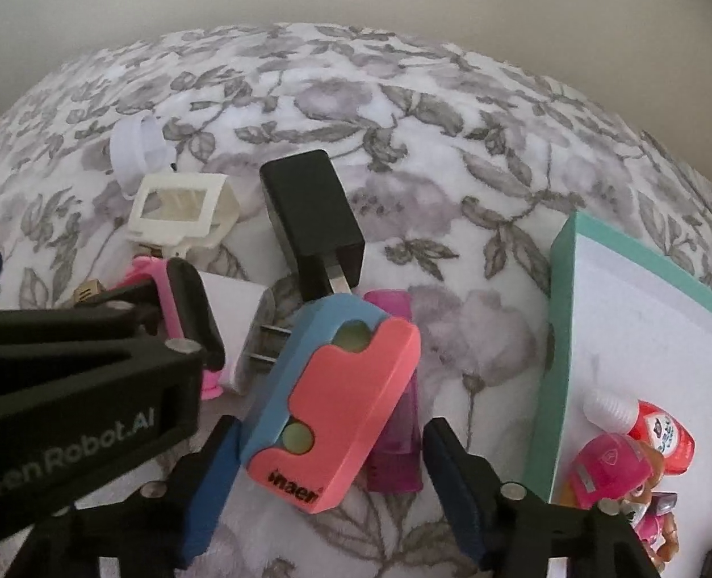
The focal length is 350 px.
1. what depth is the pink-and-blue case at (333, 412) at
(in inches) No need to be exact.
Looks like 4 inches.
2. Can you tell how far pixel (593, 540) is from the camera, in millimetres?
51 millimetres or so.
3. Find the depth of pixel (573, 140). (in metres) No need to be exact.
Approximately 0.23 metres.
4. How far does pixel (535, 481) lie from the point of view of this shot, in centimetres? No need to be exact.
Roughly 10 centimetres from the viewpoint.
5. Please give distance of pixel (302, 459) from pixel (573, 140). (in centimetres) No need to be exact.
Estimated: 30 centimetres.
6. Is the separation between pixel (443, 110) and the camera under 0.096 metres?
No
